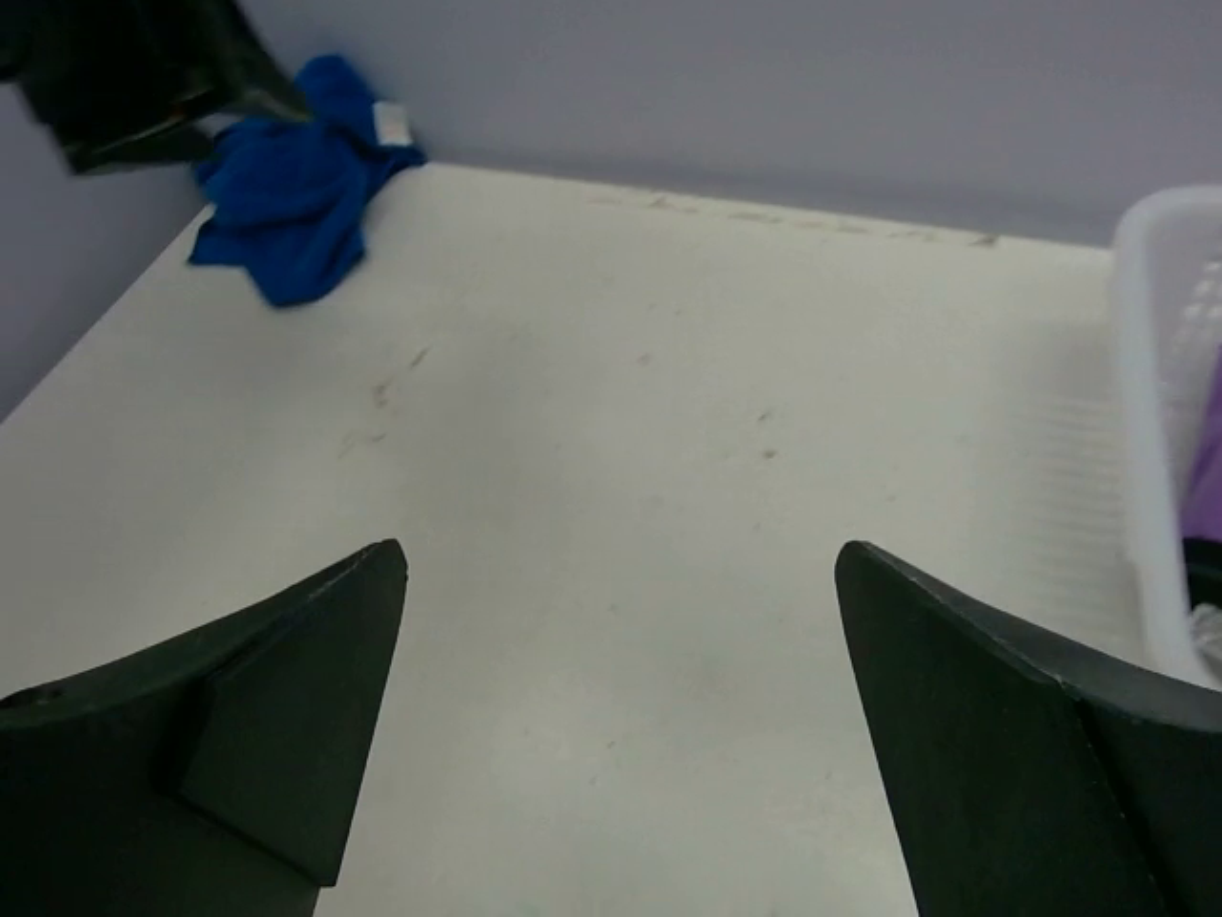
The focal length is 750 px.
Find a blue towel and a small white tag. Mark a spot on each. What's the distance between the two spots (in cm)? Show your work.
Blue towel: at (291, 190), depth ≈ 61.3 cm
Small white tag: at (392, 132), depth ≈ 63.7 cm
Difference across the image ≈ 9.5 cm
Depth difference = 63.7 − 61.3 = 2.4 cm
Distance = √(difference across the image² + depth difference²) = √(9.5² + 2.4²) = 9.8 cm
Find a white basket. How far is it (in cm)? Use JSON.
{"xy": [1169, 239], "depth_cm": 34.7}
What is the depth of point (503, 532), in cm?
43.8
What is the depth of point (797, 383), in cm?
45.6
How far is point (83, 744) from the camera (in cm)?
6.2
